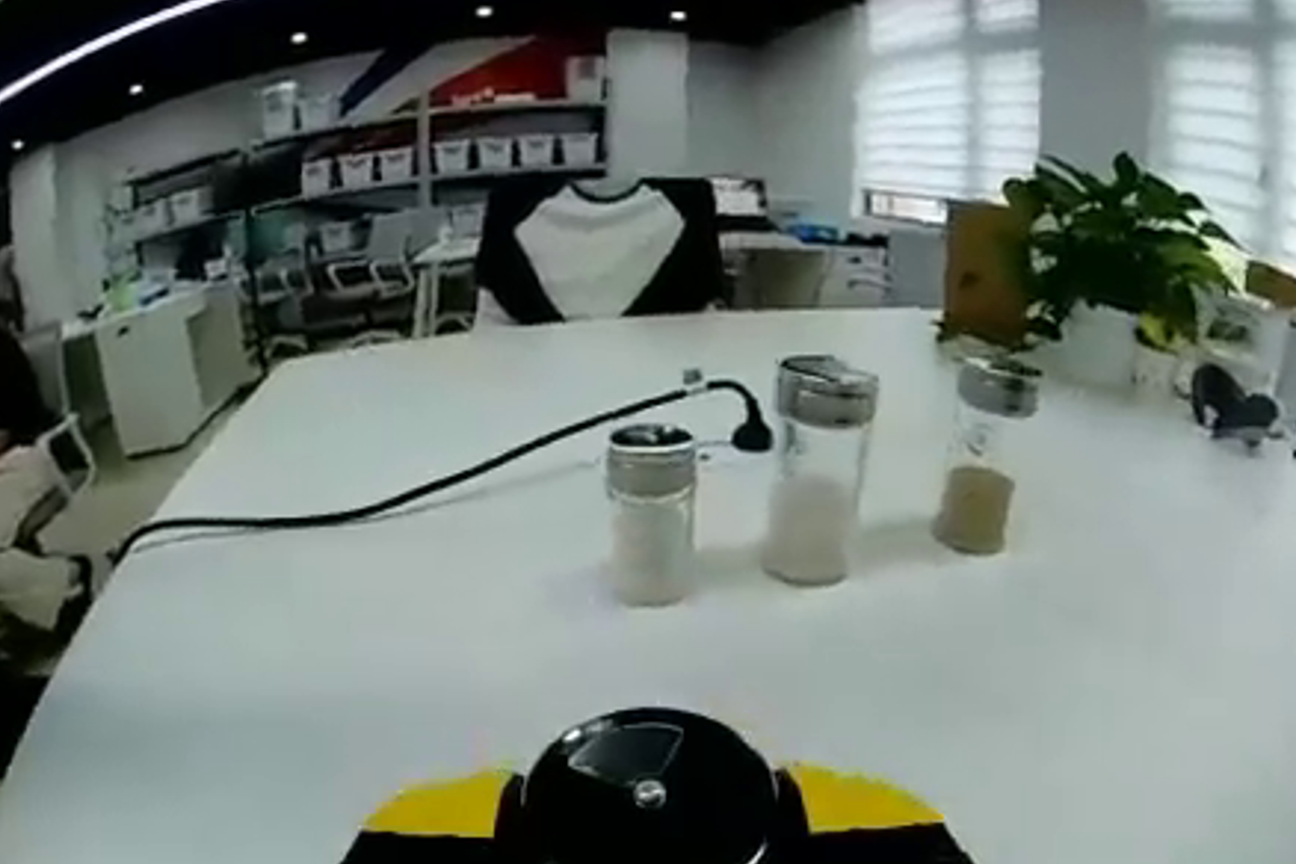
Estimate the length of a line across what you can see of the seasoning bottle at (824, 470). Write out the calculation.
Actual span: about 4.6 cm
Edge pixels: (779, 467), (862, 473)
Span in the image = sqrt((862 - 779)^2 + (473 - 467)^2) = 83 px
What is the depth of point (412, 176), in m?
4.039
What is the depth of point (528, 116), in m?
4.176
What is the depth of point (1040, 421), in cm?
61.8
